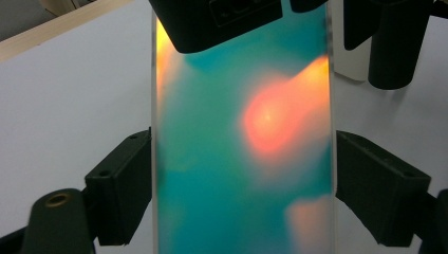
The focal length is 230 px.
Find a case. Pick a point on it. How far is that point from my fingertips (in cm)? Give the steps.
Where the fingertips would meet: at (243, 142), depth ≈ 11.4 cm
Case: at (238, 159), depth ≈ 7.8 cm
Ahead = object depth - fingertip depth = 7.8 - 11.4 = -3.6 cm
Right of the fingertips ≈ -0.5 cm
Down from the fingertips ≈ 0.4 cm
Straight-line distance = √(ahead² + right² + down²) = √((-3.6)² + (-0.5)² + 0.4²) = 3.7 cm
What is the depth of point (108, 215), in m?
0.066
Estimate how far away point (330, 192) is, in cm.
8.3
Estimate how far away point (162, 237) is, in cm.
7.7
